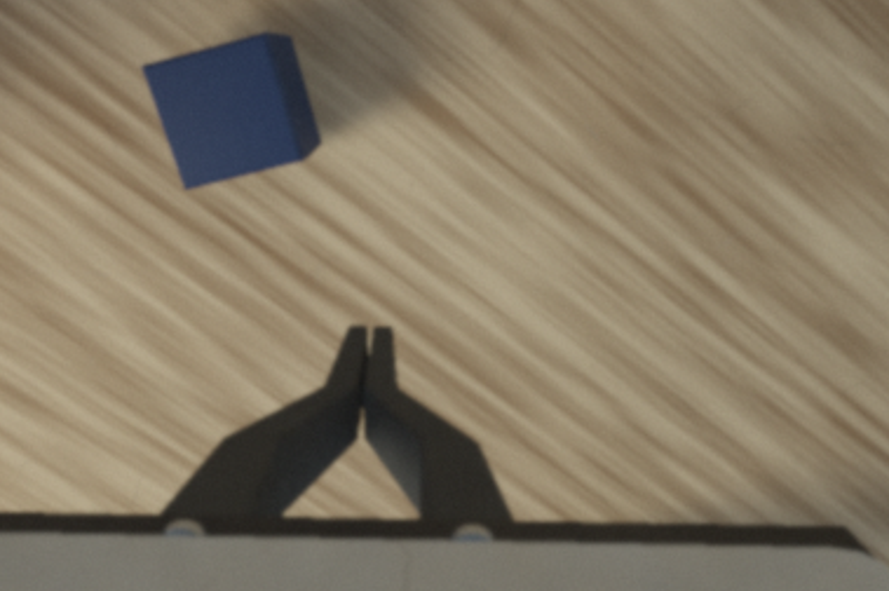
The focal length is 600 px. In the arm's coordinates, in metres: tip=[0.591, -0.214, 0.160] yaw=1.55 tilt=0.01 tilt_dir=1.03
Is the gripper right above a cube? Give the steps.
Cube: pixel (233, 109)
Where the gripper would land: (388, 229)
Offset right in the picture ≈ -0.046 m
Offset up in the picture ≈ 0.050 m
Picture right, in the arm's axes = (cos(yaw), sin(yaw)) = (cos(1.55), sin(1.55)) = (0.021, 1.000)
Picture up, in the arm's axes = (-sin(yaw), cos(yaw)) = (-1.000, 0.021)
Move = offset right * picture right + offset up * picture up = -0.046 * (0.021, 1.000) + 0.050 * (-1.000, 0.021) = (-0.051, -0.045) m
New position = tip + move = (0.591, -0.214) + (-0.051, -0.045) = (0.540, -0.259) m
Distance to move = sqrt((-0.051)^2 + (-0.045)^2) = 0.068 m
Lined up (within 0.02 m)? 0.068 >= 0.02, so no
